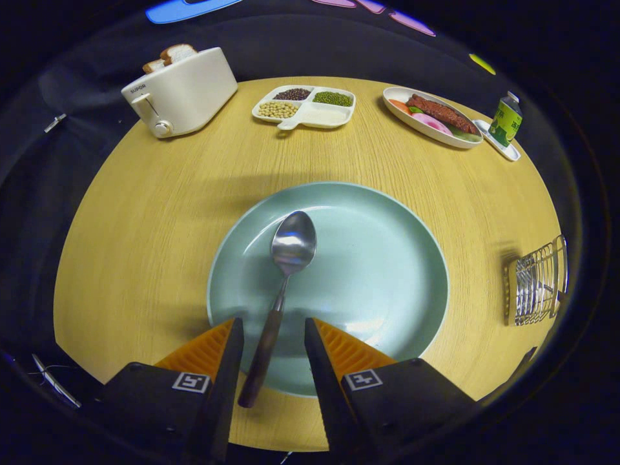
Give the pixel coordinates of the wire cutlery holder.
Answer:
(534, 285)

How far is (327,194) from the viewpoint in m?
0.201

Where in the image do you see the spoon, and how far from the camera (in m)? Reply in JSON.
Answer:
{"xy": [281, 285], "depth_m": 0.171}

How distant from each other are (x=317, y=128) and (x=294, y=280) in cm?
24.5

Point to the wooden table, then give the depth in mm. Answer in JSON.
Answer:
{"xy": [147, 213], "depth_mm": 222}

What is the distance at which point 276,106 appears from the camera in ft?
0.933

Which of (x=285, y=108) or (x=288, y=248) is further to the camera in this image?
(x=285, y=108)

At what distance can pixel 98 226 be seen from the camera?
0.216m

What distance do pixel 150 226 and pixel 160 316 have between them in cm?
13.2

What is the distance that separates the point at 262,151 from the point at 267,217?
5.09 inches

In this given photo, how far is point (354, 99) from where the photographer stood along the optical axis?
28.8cm

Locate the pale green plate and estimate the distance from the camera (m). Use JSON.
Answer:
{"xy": [372, 285], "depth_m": 0.175}

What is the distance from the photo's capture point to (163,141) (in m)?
0.296

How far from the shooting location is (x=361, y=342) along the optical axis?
10.6 cm

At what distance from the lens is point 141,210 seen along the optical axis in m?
0.225

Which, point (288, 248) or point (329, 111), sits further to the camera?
point (329, 111)

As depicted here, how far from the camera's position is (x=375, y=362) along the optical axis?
0.271 feet

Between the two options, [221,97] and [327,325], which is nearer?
[327,325]

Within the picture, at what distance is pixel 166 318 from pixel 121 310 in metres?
0.079

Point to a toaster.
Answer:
(182, 90)

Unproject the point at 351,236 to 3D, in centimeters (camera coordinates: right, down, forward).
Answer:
(3.8, 0.4, 19.4)

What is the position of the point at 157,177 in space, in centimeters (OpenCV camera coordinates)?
(-22.7, -10.2, 25.3)

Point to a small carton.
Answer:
(505, 120)
